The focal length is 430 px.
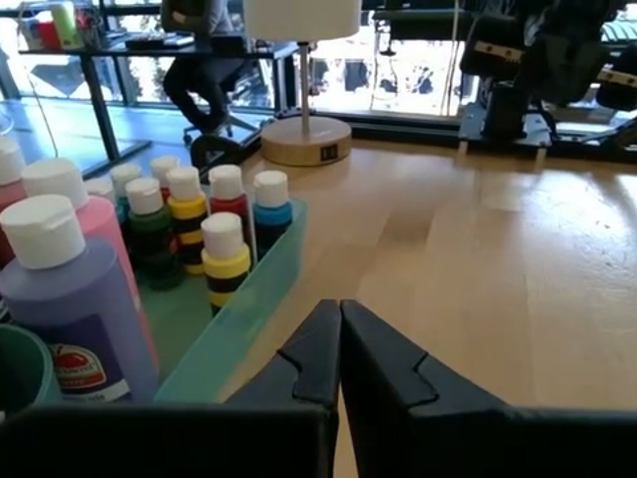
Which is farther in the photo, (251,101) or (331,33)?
(251,101)

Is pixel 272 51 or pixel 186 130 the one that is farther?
pixel 186 130

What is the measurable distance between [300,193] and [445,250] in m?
0.203

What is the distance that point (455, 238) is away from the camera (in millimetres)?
459

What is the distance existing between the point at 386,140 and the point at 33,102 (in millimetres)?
4421

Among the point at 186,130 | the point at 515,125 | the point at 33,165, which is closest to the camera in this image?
the point at 33,165

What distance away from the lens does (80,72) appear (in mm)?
3666

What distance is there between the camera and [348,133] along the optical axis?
2.138ft

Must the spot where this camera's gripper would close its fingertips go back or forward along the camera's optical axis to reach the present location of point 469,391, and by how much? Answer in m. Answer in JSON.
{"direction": "back", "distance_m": 0.047}

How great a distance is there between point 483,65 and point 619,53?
0.129 metres

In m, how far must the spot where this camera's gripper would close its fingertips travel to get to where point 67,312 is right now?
0.125

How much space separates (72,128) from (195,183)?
3705mm

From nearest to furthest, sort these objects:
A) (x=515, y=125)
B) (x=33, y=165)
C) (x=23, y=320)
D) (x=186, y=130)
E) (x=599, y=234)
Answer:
1. (x=23, y=320)
2. (x=33, y=165)
3. (x=599, y=234)
4. (x=515, y=125)
5. (x=186, y=130)

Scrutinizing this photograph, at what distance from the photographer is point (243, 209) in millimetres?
373

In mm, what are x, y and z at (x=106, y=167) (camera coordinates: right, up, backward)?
(-1401, 470, -2763)

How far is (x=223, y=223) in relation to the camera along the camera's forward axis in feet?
0.943

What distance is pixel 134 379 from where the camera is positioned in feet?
0.683

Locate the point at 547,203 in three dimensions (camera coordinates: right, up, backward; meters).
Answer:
(0.269, 0.041, -0.520)

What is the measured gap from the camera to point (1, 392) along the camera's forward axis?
17.5 cm

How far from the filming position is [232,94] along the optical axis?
318.9 centimetres

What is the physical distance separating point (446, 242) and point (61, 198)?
366mm

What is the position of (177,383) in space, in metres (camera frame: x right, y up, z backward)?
(-0.076, -0.077, -0.224)

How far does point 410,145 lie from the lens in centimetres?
69.5

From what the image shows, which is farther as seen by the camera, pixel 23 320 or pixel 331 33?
pixel 331 33

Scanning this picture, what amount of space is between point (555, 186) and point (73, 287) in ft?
1.862

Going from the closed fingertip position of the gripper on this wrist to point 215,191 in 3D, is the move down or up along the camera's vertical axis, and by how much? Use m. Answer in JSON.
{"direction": "up", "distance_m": 0.060}

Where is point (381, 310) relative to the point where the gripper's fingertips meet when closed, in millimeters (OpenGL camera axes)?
(48, -40, -254)
